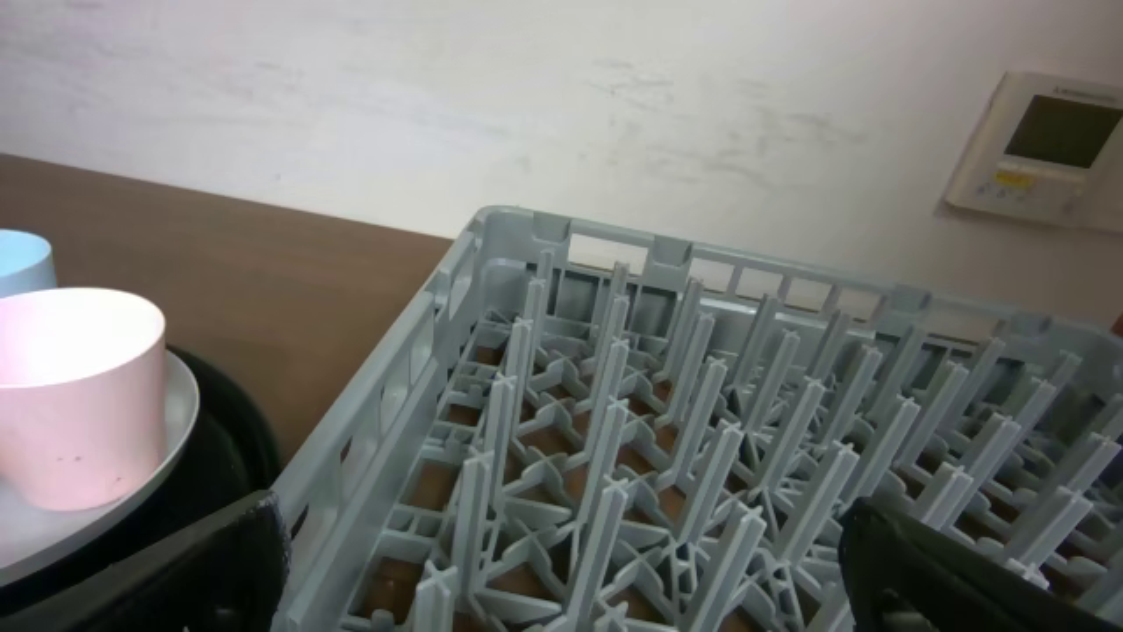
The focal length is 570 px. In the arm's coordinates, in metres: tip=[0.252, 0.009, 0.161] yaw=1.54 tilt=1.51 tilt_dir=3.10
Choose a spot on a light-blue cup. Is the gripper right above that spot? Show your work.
Light-blue cup: pixel (32, 264)
Going straight down, the gripper lands: below the picture
Offset right in the picture ≈ -0.254 m
Offset up in the picture ≈ 0.190 m
Picture right, in the arm's axes = (cos(yaw), sin(yaw)) = (cos(1.54), sin(1.54)) = (0.031, 1.000)
Picture up, in the arm's axes = (-sin(yaw), cos(yaw)) = (-1.000, 0.031)
Move = offset right × picture right + offset up × picture up = -0.254 × (0.031, 1.000) + 0.190 × (-1.000, 0.031) = (-0.198, -0.248) m
Target = tip + move = (0.252, 0.009) + (-0.198, -0.248) = (0.054, -0.239) m
Distance to move = √((-0.198)² + (-0.248)²) = 0.317 m
Lined up (within 0.02 m)? 0.317 ≥ 0.02, so no
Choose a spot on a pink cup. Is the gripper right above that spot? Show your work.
Pink cup: pixel (79, 332)
Going straight down, the gripper lands: below the picture
Offset right in the picture ≈ -0.219 m
Offset up in the picture ≈ 0.167 m
Picture right, in the arm's axes = (cos(yaw), sin(yaw)) = (cos(1.54), sin(1.54)) = (0.031, 1.000)
Picture up, in the arm's axes = (-sin(yaw), cos(yaw)) = (-1.000, 0.031)
Move = offset right × picture right + offset up × picture up = -0.219 × (0.031, 1.000) + 0.167 × (-1.000, 0.031) = (-0.174, -0.214) m
Target = tip + move = (0.252, 0.009) + (-0.174, -0.214) = (0.078, -0.205) m
Distance to move = √((-0.174)² + (-0.214)²) = 0.276 m
Lined up (within 0.02 m)? 0.276 ≥ 0.02, so no
